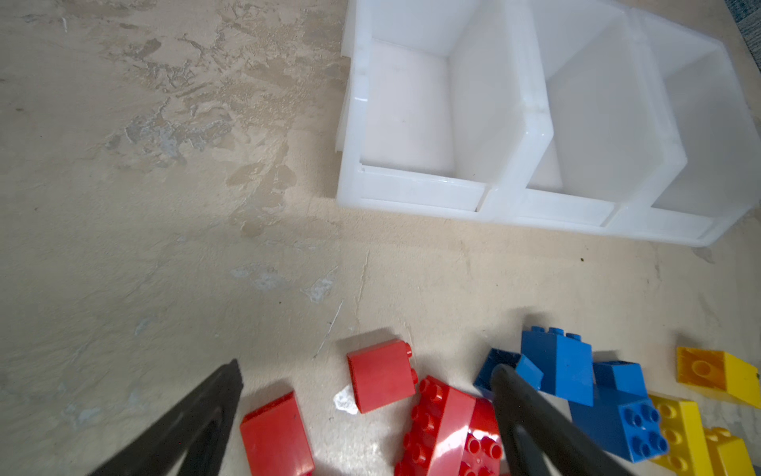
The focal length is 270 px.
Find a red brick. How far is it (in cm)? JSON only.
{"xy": [381, 373], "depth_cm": 17.2}
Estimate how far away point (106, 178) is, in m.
0.17
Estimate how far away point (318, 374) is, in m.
0.18
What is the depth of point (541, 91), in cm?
17.4
